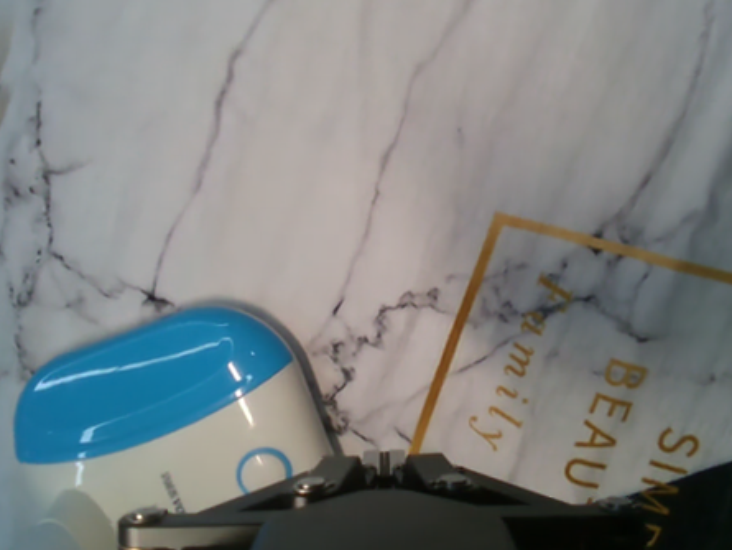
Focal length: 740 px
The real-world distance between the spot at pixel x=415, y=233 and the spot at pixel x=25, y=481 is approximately 0.241 meters.
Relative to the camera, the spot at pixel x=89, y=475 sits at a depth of 0.380 meters.
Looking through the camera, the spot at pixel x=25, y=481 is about 0.400 meters away.
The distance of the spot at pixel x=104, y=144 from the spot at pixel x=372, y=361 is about 0.175 meters.
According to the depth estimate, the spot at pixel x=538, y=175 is 0.353 meters from the camera.
